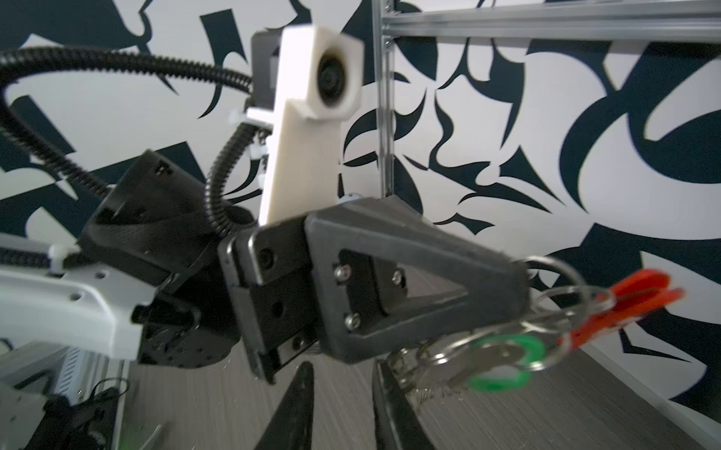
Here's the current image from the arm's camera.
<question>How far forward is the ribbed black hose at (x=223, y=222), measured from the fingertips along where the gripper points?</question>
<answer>~2.7 in</answer>
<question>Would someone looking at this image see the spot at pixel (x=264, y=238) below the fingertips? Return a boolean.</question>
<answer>false</answer>
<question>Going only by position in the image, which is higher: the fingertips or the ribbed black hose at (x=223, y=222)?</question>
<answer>the ribbed black hose at (x=223, y=222)</answer>
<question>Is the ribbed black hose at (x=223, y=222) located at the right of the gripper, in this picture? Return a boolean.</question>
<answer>false</answer>
